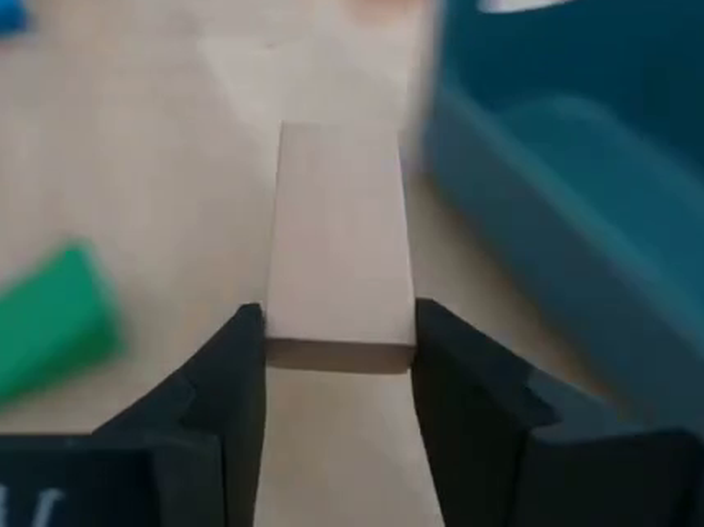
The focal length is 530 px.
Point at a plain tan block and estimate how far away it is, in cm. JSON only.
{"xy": [338, 307], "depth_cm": 9.9}
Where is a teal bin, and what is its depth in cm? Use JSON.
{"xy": [612, 142], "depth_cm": 24.9}
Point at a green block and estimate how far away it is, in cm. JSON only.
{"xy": [40, 330], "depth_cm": 14.3}
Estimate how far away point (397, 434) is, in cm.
15.2
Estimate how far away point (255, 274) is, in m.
0.183
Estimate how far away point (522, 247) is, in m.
0.173
